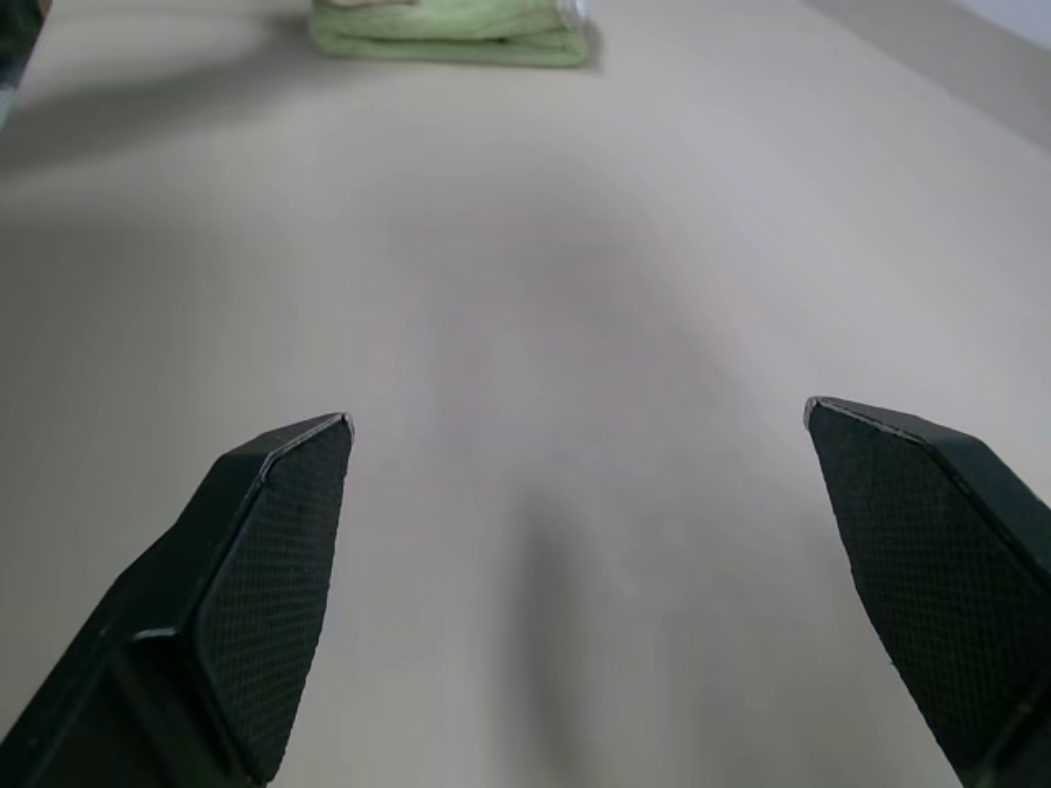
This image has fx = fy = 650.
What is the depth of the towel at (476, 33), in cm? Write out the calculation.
Physical span ≈ 15.8 cm
Opposite edges: (314, 33), (582, 33)
Span in pixels = 582 - 314 = 268 px
Distance from the camera = focal length × physical span / span in pixels = 650 × 15.8 / 268 = 38.3 cm
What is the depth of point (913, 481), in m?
0.075
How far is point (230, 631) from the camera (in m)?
0.061
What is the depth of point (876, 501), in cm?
8.3
